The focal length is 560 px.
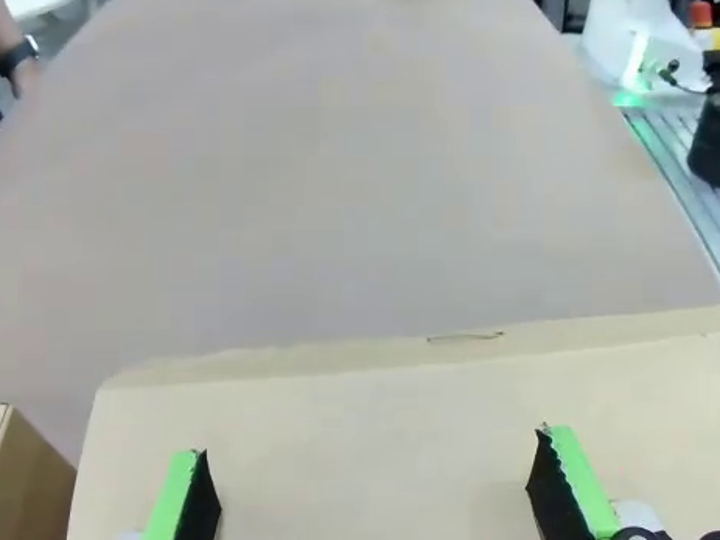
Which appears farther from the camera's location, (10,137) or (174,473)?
(10,137)

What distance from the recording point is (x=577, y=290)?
11.93 inches

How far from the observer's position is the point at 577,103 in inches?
17.51

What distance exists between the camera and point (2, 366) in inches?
11.31

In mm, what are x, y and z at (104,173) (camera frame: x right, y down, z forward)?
(-202, -79, 414)

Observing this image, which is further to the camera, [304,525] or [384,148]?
[384,148]

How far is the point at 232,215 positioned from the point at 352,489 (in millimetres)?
256

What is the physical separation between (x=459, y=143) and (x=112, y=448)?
0.33 metres

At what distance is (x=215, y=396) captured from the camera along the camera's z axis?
16.6 centimetres

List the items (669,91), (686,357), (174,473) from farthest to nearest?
1. (669,91)
2. (686,357)
3. (174,473)

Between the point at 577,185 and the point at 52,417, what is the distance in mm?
358

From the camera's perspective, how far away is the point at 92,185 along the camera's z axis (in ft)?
1.32

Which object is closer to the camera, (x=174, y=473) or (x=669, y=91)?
(x=174, y=473)

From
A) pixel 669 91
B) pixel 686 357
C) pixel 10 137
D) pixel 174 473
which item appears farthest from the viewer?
pixel 669 91

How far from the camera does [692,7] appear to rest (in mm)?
744

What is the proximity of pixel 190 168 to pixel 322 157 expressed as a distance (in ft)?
0.33

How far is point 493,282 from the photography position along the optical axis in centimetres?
31.0

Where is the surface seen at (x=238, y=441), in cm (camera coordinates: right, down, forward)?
(-3.4, 4.8, 15.2)

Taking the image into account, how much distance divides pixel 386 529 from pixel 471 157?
30.9 centimetres

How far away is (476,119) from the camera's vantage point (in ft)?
1.41

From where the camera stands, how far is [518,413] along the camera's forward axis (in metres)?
0.15

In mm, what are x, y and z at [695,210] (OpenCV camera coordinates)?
(371, -71, 547)

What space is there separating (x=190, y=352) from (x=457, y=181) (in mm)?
206
